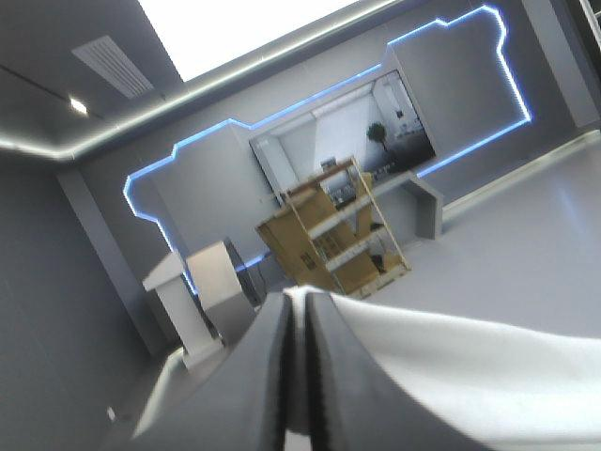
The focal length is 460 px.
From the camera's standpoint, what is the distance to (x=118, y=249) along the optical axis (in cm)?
601.2

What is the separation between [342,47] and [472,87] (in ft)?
5.38

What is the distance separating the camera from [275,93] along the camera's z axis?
575.6cm

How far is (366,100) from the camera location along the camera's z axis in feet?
18.35

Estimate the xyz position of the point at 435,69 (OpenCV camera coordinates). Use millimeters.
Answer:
(1660, -1589, 5596)

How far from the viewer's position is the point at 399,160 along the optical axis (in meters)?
5.37

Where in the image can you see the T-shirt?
[451, 366]

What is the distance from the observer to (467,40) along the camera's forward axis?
18.611 feet

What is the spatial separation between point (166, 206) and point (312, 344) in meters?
6.23

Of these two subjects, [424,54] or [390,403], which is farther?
[424,54]

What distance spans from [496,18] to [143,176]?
486.1cm

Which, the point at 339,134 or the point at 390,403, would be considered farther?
the point at 339,134

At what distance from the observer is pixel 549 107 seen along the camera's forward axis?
18.508 feet

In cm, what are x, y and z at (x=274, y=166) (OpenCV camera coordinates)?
(-27.7, -45.0, 583.7)

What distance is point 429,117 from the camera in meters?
5.50

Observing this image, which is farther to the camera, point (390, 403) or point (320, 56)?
point (320, 56)

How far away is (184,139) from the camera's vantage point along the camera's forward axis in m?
6.06

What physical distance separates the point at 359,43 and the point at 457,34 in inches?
47.07
